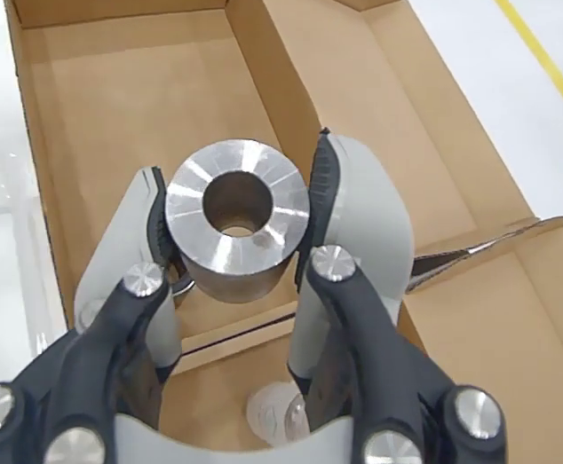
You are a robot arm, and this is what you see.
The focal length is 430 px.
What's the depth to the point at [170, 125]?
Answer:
approximately 14 inches
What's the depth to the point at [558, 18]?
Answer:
approximately 73 inches
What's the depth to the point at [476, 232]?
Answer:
approximately 17 inches
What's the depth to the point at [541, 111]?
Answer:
approximately 61 inches
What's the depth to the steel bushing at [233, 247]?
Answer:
approximately 4 inches
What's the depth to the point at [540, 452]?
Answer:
approximately 14 inches
